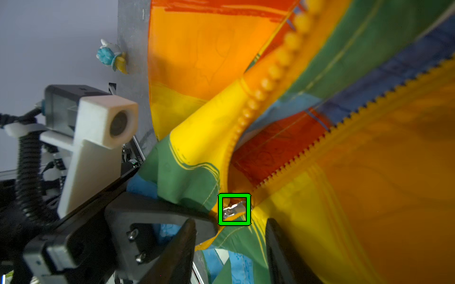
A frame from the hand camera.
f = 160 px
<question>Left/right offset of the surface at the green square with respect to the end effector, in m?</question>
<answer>Should be 0.004 m to the right.</answer>
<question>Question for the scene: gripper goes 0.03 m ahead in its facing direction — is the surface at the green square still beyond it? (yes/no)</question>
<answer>no</answer>
